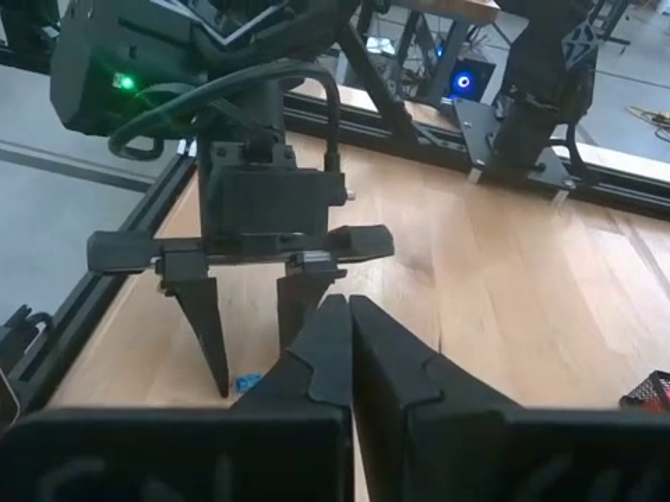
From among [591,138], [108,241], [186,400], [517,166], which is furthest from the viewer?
[591,138]

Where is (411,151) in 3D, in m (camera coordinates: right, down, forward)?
(0.090, -0.119, 0.547)

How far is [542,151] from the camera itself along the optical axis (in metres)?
0.589

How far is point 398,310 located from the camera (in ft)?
1.168

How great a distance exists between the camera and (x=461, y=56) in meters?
2.356

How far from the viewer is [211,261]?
255 millimetres

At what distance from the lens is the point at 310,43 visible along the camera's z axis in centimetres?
24.4

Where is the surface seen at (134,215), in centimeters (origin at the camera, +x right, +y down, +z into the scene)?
(-16.5, -2.9, 36.2)

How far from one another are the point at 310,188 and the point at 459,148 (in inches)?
15.13

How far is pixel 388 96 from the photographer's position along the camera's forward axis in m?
0.508

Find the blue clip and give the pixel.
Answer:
(247,379)

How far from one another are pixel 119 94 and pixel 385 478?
209 millimetres

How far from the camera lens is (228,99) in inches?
9.80

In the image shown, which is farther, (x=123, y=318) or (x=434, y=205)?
(x=434, y=205)

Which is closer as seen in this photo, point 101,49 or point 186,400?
point 101,49

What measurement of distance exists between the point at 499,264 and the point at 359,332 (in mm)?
377

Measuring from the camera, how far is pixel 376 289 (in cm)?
36.8

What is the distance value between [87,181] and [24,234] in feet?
1.155
